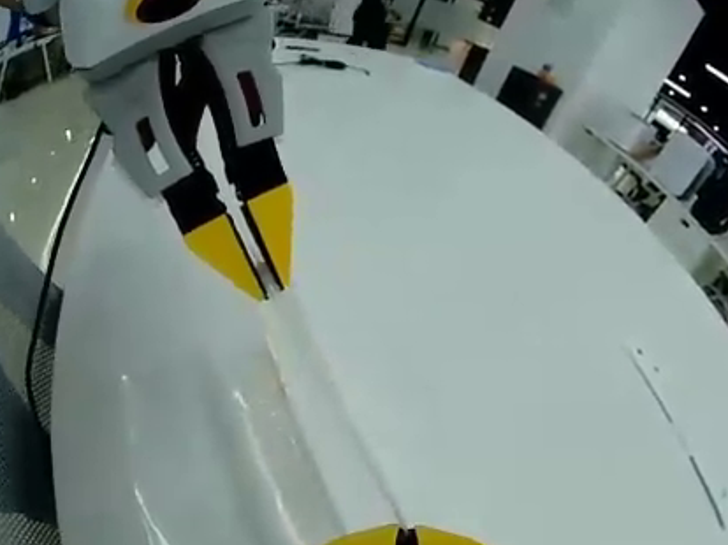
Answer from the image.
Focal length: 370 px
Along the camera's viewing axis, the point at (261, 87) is 14 centimeters out.
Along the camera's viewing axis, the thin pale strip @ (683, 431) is 30 centimeters out.
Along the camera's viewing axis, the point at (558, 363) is 33 centimeters out.
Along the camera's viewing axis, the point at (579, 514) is 21 centimeters out.
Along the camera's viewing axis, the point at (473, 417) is 26 centimeters out.
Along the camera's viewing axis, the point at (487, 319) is 34 centimeters out.
